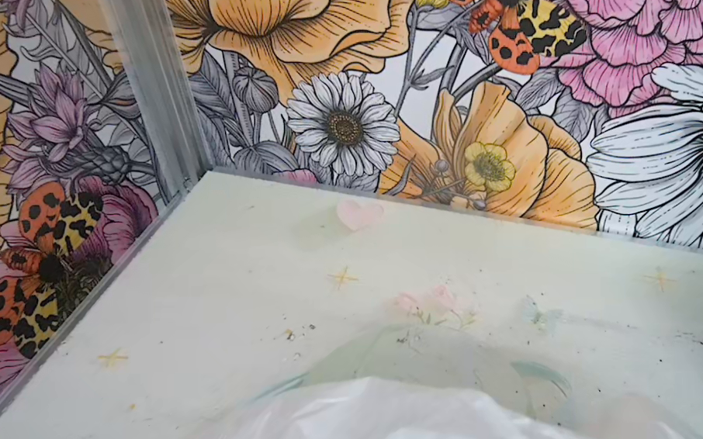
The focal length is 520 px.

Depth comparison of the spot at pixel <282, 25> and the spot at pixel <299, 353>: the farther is the spot at pixel <282, 25>.
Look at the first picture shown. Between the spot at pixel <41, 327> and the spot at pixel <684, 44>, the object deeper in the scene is the spot at pixel <41, 327>.
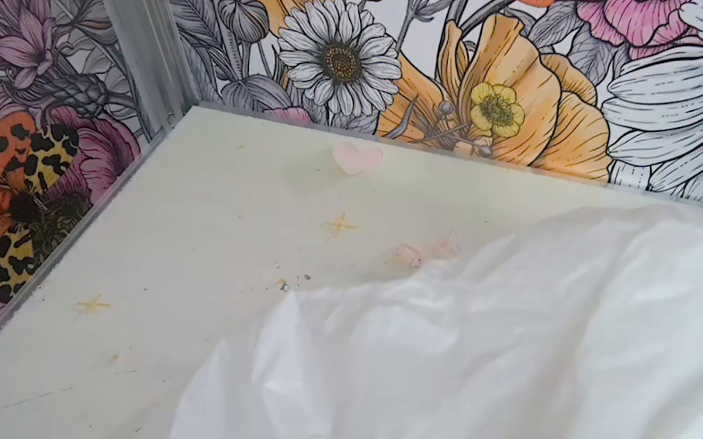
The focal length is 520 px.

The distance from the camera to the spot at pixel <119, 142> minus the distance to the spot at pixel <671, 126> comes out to 14.1 centimeters.
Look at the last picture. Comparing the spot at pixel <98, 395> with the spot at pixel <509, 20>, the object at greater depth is the spot at pixel <509, 20>.
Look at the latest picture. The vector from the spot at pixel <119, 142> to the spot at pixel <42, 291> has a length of 19.5 centimeters.
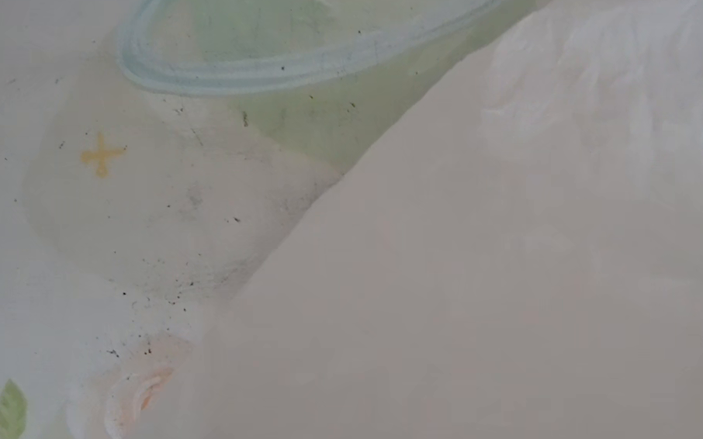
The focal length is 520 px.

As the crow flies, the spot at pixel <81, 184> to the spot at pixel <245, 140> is 9.2 centimeters.
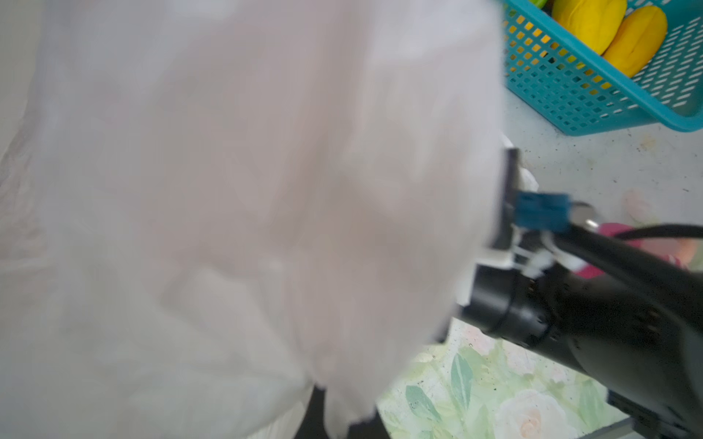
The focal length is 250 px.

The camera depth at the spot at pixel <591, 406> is 28.4 centimeters.
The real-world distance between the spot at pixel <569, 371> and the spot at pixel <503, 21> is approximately 37.8 centimeters.
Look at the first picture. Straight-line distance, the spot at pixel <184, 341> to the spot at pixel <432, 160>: 30.6 centimeters.
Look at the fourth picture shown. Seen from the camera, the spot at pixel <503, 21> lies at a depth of 26.5 centimeters.
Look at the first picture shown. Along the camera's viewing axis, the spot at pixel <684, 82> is 45.4 centimeters out.
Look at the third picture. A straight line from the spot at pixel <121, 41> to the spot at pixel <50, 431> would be 20.4 centimeters long.
